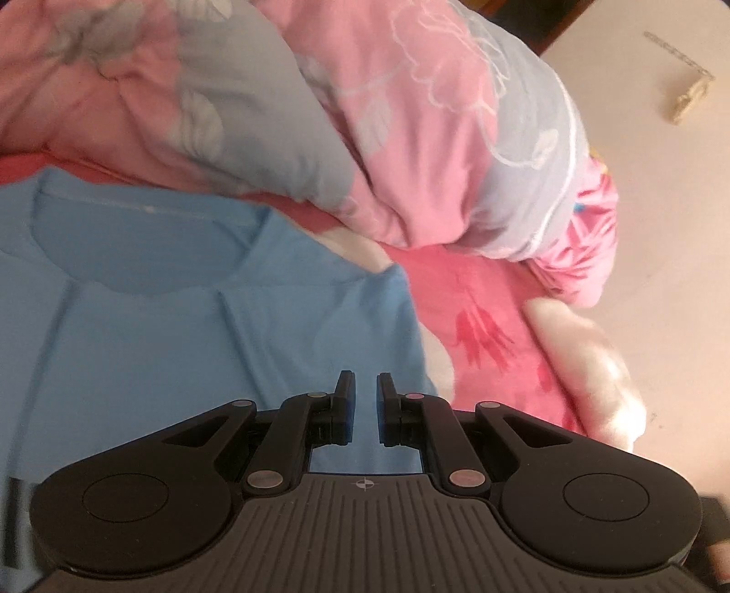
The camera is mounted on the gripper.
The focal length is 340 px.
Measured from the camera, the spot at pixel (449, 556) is 41 millimetres away.
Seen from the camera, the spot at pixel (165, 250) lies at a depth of 190 millimetres.
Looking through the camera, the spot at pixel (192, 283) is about 192 millimetres away.
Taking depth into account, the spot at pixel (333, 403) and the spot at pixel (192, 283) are 137 millimetres apart.
